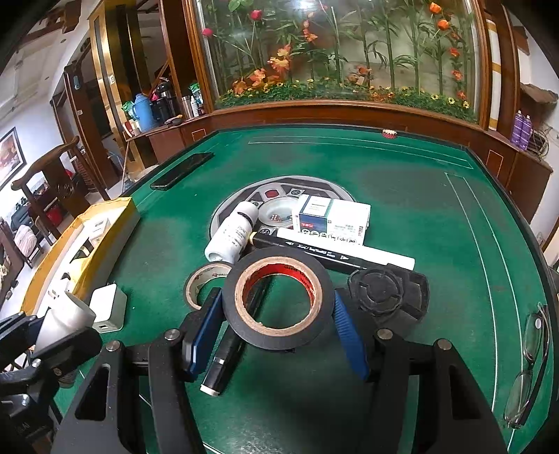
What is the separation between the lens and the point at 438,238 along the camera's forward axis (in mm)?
205

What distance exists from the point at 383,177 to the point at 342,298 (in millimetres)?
282

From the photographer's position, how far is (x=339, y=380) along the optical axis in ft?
0.409

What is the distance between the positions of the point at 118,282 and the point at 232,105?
4.656ft

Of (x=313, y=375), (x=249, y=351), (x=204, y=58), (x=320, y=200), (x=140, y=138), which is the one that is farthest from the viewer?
(x=140, y=138)

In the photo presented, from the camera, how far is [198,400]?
0.398 feet

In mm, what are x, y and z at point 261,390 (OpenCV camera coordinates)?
(-12, 113, 127)

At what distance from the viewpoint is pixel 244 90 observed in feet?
3.872

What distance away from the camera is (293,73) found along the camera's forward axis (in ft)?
3.360

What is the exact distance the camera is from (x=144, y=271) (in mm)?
231

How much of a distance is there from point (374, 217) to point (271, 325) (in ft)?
0.579

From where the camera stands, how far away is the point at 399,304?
5.31 inches

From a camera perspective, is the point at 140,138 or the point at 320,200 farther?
the point at 140,138

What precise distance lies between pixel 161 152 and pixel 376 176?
69.23 inches

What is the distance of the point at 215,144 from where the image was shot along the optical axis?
0.567 m

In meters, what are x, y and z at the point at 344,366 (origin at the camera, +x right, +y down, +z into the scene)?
(0.049, 0.097, 0.132)

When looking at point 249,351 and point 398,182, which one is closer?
point 249,351
